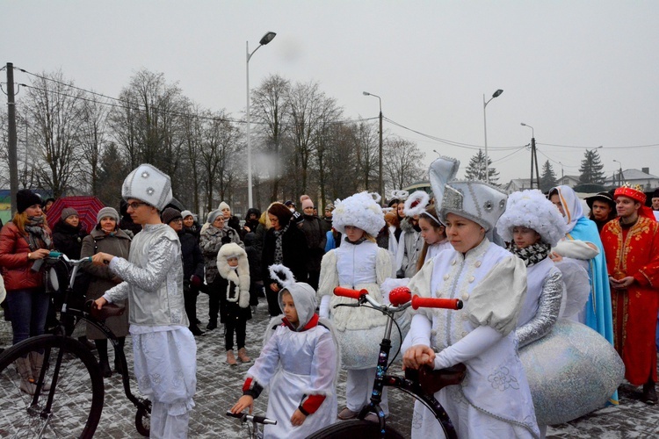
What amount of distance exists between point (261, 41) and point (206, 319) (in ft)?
43.2

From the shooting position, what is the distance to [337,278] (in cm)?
491

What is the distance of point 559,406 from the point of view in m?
2.88

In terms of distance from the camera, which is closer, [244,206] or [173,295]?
[173,295]

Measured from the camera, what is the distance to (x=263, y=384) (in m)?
3.08

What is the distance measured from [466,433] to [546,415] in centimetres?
74

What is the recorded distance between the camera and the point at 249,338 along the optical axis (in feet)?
25.9

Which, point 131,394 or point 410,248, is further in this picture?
point 410,248

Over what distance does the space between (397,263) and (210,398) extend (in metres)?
3.26

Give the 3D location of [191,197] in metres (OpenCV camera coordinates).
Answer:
(-10.55, -1.65, 39.25)

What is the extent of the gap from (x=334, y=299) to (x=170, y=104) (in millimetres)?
35007

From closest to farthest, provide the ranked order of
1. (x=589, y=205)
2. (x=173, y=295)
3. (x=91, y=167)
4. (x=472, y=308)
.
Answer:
1. (x=472, y=308)
2. (x=173, y=295)
3. (x=589, y=205)
4. (x=91, y=167)

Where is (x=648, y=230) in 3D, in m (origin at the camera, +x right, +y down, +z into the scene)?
(3.34, 0.11, 5.36)

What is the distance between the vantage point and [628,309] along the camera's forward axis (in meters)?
5.44

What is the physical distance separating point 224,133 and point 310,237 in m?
30.7

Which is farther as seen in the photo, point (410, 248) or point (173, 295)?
point (410, 248)

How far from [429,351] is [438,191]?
2.66 ft

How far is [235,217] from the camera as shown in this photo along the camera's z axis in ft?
37.7

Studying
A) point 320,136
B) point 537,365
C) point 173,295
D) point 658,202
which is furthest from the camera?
point 320,136

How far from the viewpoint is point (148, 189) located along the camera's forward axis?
3.88m

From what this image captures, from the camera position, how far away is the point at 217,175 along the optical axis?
1583 inches

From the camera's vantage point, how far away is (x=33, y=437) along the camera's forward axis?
160 inches

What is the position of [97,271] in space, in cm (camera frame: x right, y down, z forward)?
(-278, 63, 614)
